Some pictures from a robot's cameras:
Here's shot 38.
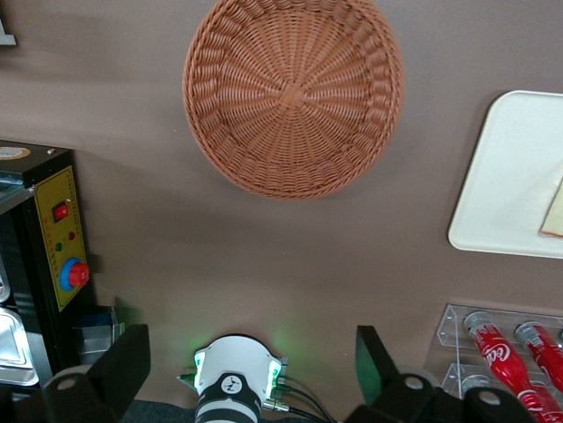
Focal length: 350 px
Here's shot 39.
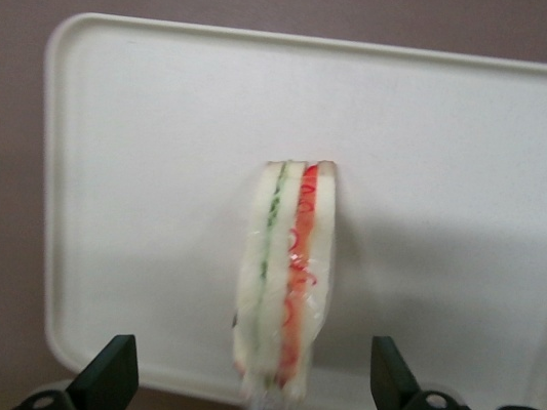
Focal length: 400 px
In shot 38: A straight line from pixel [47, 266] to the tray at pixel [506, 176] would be 736mm long.
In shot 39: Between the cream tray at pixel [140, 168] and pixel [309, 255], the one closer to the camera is pixel [309, 255].
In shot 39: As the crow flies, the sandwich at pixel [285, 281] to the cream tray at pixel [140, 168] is 146mm.
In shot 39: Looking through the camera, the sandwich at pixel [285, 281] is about 210mm away.
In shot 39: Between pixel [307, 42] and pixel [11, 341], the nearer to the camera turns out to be pixel [307, 42].
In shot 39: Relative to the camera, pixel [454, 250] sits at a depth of 263mm.
